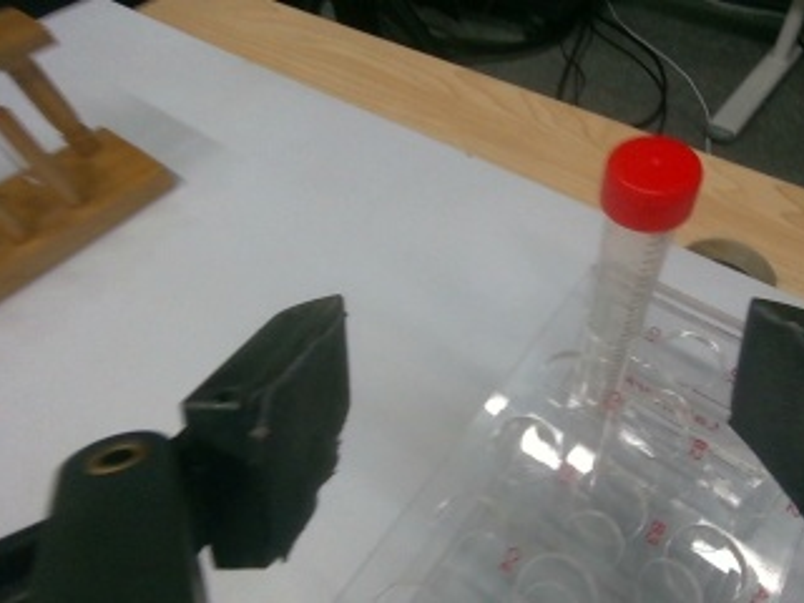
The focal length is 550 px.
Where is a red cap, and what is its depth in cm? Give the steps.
Location: (651, 182)
Edges: (604, 183), (699, 183)
Span in pixels = 699 − 604 = 95 px
True span ≈ 1.9 cm
Distance = focal length × true span / span in pixels = 550 × 1.9 / 95 = 11.0 cm
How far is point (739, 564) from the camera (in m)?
0.182
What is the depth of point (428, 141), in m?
0.325
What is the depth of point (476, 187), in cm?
29.9
